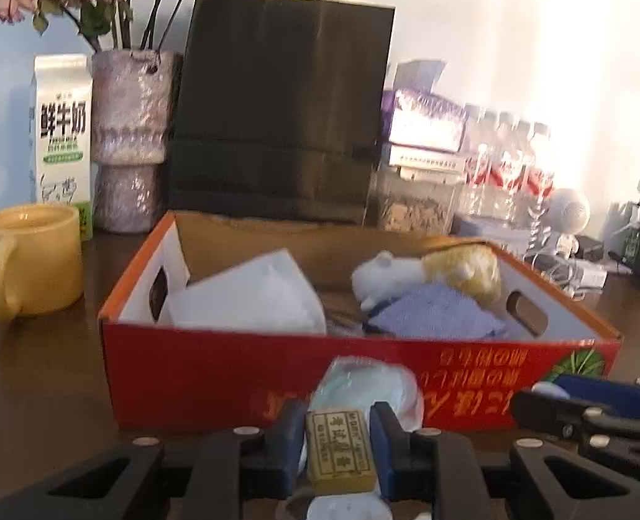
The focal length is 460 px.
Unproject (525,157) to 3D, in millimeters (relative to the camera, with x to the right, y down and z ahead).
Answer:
(325, -169, 679)

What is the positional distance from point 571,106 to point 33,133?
0.81 m

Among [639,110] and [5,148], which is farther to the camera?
[639,110]

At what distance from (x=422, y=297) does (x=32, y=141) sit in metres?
0.47

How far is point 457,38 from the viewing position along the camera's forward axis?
642mm

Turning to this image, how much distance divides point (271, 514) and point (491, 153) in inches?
24.79

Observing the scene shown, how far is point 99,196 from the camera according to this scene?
22.68 inches

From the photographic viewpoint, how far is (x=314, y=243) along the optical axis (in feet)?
1.47

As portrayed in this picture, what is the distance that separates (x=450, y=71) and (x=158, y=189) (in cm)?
46.5

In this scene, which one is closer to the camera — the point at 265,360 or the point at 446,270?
the point at 265,360

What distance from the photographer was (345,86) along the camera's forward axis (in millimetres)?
548

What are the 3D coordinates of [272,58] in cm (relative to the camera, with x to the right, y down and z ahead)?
(-6.0, -25.1, 53.6)

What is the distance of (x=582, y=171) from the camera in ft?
2.40

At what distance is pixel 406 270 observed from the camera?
413 mm

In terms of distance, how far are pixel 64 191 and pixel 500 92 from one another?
25.60 inches

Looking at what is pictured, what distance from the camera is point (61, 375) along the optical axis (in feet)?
0.91

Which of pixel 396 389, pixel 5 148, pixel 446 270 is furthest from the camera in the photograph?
pixel 5 148

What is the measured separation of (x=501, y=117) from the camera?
66.9 centimetres

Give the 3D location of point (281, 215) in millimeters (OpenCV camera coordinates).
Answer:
(-50, -57, 592)

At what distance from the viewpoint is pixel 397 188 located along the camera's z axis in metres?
0.59

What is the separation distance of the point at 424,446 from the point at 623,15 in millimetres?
915

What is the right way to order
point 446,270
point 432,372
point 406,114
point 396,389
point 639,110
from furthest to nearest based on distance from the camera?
point 639,110 → point 406,114 → point 446,270 → point 432,372 → point 396,389

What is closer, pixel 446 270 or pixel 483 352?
pixel 483 352
